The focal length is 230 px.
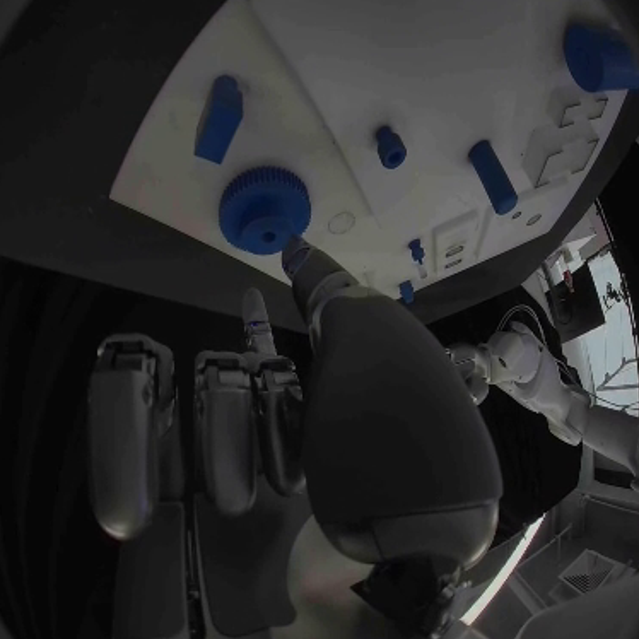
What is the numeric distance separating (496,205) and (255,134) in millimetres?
137

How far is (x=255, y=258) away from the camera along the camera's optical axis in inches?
7.75

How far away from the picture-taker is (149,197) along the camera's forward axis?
4.22 inches

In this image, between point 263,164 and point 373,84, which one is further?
point 263,164

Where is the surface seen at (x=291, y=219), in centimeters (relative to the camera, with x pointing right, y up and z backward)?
(-1.8, 5.1, -14.2)

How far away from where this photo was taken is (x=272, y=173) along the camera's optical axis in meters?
0.120

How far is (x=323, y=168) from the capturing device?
13.1 cm

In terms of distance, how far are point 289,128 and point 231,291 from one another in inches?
6.61

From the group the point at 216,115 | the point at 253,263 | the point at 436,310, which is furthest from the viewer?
the point at 436,310

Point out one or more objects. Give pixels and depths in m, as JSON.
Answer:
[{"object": "round blue gear", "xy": [265, 205], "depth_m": 0.128}]

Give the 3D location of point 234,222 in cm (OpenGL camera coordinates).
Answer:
(-5.2, 4.8, -13.3)

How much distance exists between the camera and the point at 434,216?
0.651 feet

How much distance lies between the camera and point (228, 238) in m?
0.143

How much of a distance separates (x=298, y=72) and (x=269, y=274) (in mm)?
167

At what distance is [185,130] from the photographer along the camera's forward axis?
0.085 metres

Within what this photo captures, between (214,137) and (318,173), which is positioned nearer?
(214,137)

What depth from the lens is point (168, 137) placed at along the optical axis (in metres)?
0.084

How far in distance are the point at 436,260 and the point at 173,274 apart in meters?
0.297
